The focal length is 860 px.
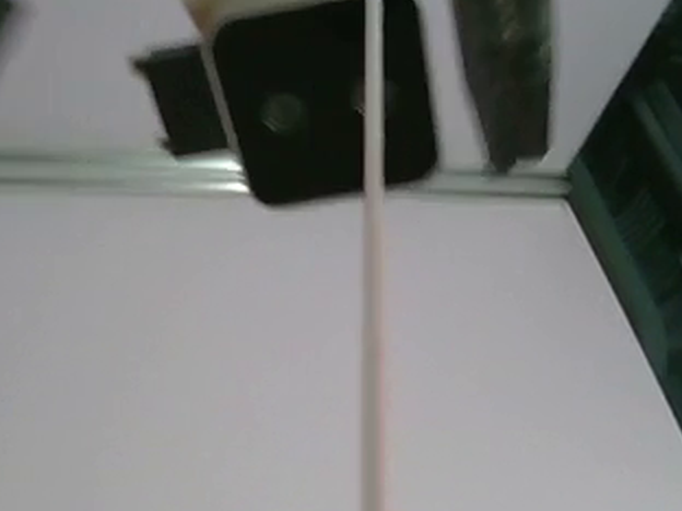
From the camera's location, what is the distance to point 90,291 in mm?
721

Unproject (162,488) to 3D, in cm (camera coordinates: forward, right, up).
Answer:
(61.7, -12.9, -16.9)

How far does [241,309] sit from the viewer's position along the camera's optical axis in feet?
2.428

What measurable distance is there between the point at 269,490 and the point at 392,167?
0.495 metres

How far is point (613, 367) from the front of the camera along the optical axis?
79.3cm

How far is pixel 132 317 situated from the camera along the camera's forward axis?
0.712 metres

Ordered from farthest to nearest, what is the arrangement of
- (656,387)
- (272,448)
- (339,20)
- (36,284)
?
(656,387) → (36,284) → (272,448) → (339,20)

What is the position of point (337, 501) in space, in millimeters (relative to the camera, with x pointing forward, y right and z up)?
(637, -2, -186)

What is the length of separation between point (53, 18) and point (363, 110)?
576mm

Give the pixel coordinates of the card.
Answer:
[372, 337]

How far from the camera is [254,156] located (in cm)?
17.9

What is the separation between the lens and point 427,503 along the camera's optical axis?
2.139 ft

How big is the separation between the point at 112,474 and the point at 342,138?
0.502 meters

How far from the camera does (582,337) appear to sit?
810 millimetres

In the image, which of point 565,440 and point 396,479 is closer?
point 396,479

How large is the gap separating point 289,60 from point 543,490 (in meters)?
0.589

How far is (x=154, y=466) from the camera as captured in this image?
24.64 inches
